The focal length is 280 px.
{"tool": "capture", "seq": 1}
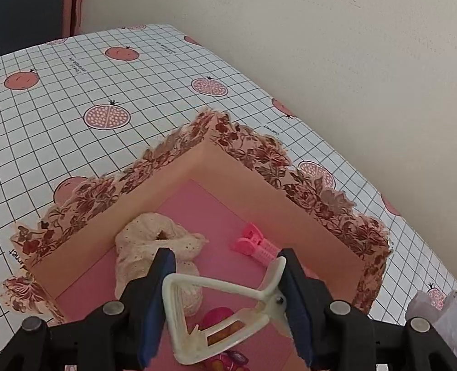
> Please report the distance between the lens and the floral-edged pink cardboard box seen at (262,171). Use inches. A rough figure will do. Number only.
11
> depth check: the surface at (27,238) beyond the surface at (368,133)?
No
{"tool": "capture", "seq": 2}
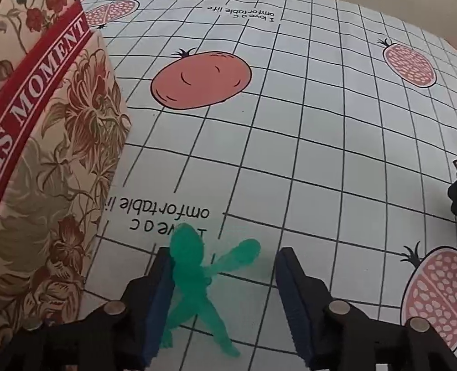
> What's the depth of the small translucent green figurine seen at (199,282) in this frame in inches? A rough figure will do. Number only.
5
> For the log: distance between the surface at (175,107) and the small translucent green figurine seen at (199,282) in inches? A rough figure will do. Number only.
4
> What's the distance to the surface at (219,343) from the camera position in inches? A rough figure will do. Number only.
4
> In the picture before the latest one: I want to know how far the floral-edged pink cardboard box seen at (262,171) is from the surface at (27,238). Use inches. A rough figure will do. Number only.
9
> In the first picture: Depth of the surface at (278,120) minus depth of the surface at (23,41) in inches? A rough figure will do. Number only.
-18
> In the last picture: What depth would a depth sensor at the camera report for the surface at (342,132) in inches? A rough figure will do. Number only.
7
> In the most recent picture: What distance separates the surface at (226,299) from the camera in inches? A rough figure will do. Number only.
5
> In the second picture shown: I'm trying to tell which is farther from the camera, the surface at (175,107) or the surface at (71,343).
surface at (175,107)
